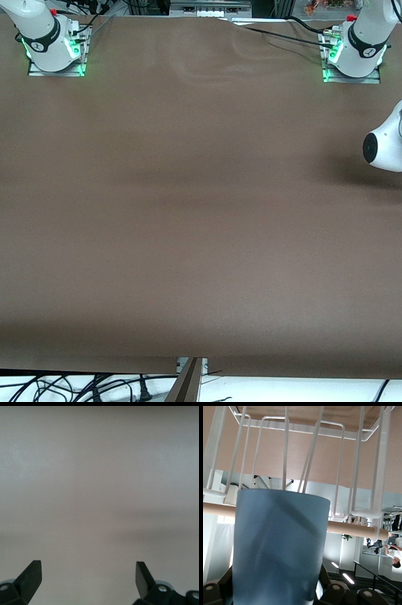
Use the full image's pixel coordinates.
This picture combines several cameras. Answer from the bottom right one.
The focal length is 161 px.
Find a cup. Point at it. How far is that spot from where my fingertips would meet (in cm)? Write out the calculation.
Where the fingertips would meet: at (278, 568), depth: about 16.4 cm
Cup: at (279, 547), depth: about 9.3 cm
Ahead = object depth - fingertip depth = 9.3 - 16.4 = -7.1 cm
Right of the fingertips: about 0.5 cm
Down from the fingertips: about -3.9 cm
Total distance = sqrt(ahead^2 + right^2 + down^2) = sqrt((-7.1)^2 + 0.5^2 + (-3.9)^2) = 8.1 cm
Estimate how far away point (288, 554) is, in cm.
9.4
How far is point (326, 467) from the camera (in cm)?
44.4
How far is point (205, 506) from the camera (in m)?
0.196
